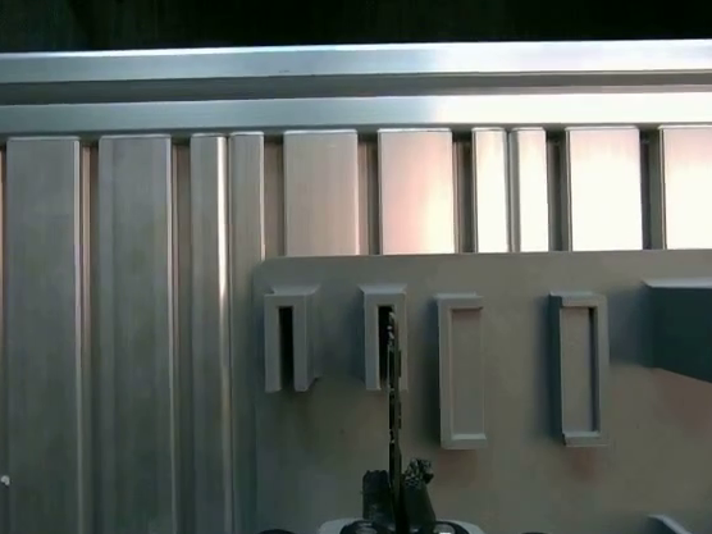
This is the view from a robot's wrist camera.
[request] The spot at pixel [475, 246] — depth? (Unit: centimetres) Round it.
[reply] 21 centimetres.
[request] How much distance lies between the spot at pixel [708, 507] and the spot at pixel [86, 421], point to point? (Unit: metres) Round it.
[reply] Roughly 0.26 metres.
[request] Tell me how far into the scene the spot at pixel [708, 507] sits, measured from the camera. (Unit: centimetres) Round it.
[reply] 20 centimetres from the camera.
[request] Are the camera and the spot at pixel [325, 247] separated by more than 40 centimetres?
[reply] No
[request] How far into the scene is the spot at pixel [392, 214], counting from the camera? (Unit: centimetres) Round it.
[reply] It's about 21 centimetres away.
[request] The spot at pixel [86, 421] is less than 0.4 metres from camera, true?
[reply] Yes
